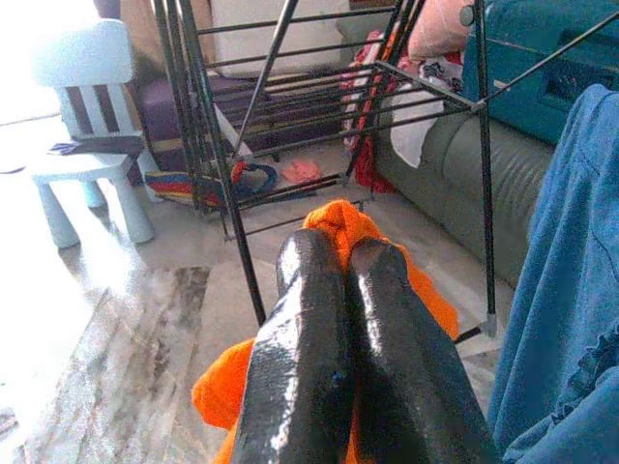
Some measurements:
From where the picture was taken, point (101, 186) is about 53.8 in away.
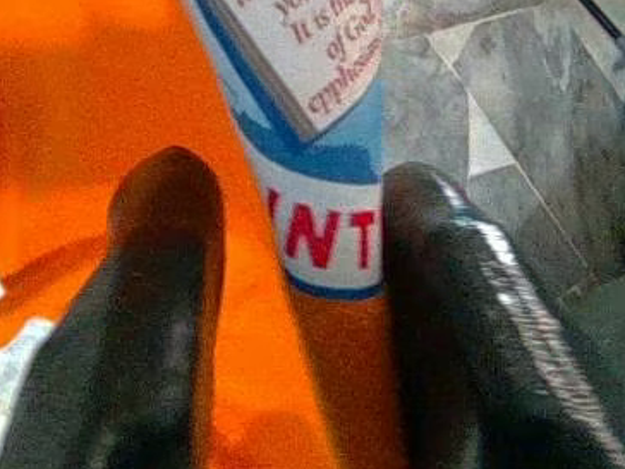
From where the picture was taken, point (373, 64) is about 2.7 in away.
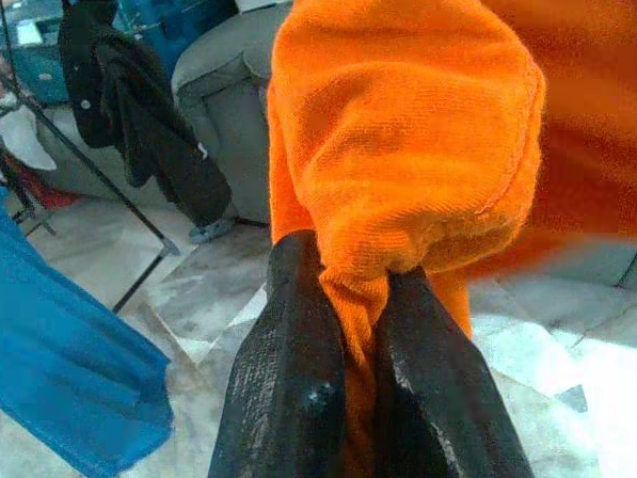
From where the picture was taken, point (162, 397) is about 31.5 in away.
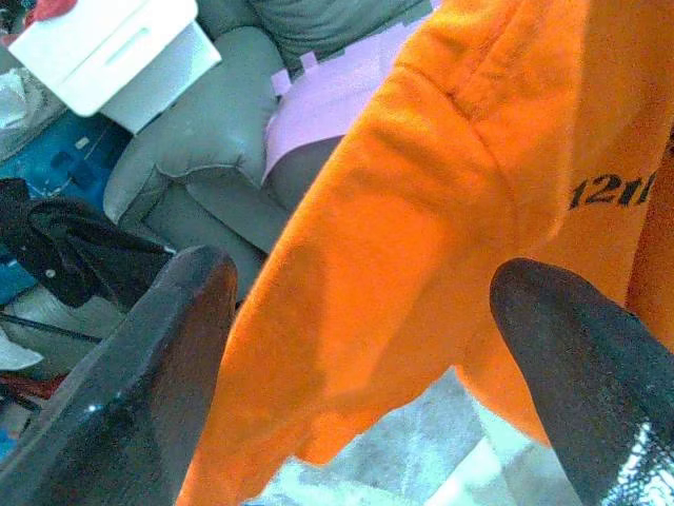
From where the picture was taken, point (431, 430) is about 32.7 in away.
